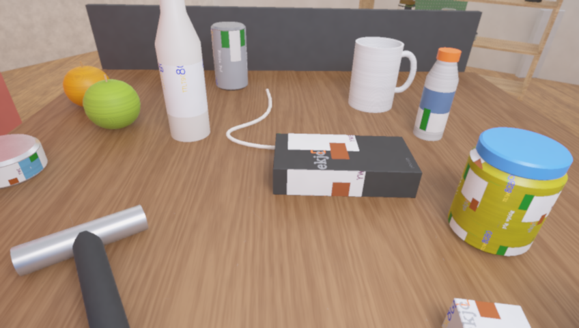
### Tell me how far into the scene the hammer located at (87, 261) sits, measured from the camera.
11.6 in

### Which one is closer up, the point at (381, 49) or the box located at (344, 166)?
The box located at (344, 166)

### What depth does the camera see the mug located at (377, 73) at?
23.4 in

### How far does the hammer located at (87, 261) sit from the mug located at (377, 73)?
19.7 in

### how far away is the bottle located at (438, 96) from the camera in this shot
20.0 in

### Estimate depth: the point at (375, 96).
24.2 in

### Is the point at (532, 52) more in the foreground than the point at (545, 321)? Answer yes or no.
No

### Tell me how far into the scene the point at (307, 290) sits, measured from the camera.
12.0 in

